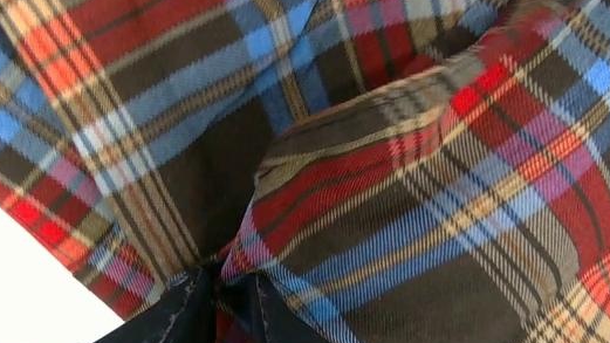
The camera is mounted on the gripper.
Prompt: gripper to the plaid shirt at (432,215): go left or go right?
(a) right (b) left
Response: a

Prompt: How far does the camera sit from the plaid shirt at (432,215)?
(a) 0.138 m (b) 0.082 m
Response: a

